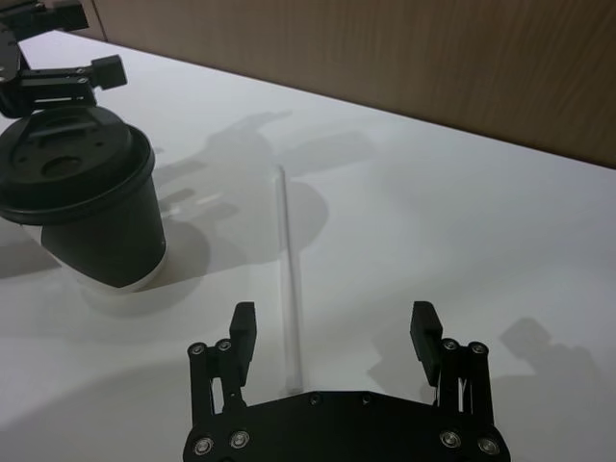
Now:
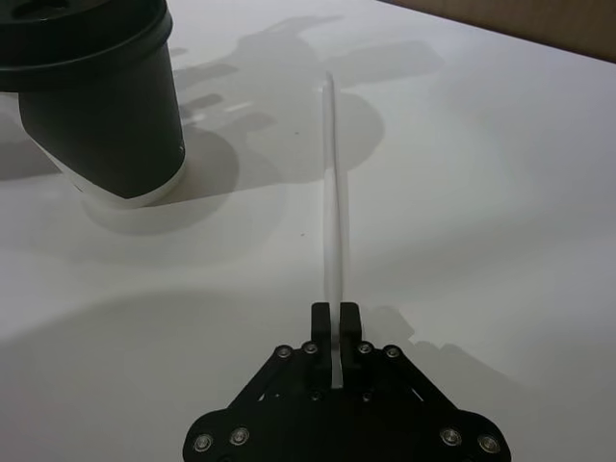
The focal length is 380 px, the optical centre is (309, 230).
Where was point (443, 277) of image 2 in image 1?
[375, 335]
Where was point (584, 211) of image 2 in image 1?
[486, 271]
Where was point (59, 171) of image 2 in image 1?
[59, 266]
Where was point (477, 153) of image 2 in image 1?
[404, 227]
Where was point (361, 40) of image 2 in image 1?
[310, 133]
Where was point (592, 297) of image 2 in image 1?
[490, 342]
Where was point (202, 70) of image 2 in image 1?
[177, 167]
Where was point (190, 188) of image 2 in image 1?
[170, 273]
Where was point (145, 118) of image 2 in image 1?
[135, 229]
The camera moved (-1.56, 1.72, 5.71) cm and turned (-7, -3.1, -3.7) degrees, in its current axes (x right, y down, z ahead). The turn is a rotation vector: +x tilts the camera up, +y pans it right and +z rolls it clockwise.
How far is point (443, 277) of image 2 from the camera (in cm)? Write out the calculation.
In image 1: (375, 335)
Lens distortion: small
With the camera's turn undone = (375, 335) rotated by (7, 3.1, 3.7) degrees = (389, 292)
Disparity in x = 389 - 443 = -54 px
Pixels from centre = 389 - 309 = 80 px
Depth = (focal length * move right - pixels from centre * move ahead) / disparity = (380 * (-1.56) - 80 * 5.71) / (-54) = (-592.8 - 456.8) / (-54) = -1049.6 / (-54) = 19.4 cm
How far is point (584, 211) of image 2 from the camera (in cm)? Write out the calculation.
In image 1: (486, 271)
Lens distortion: small
With the camera's turn undone = (486, 271) rotated by (7, 3.1, 3.7) degrees = (509, 237)
Disparity in x = 509 - 584 = -75 px
Pixels from centre = 509 - 309 = 200 px
Depth = (focal length * move right - pixels from centre * move ahead) / disparity = (380 * (-1.56) - 200 * 5.71) / (-75) = (-592.8 - 1142) / (-75) = -1734.8 / (-75) = 23.1 cm
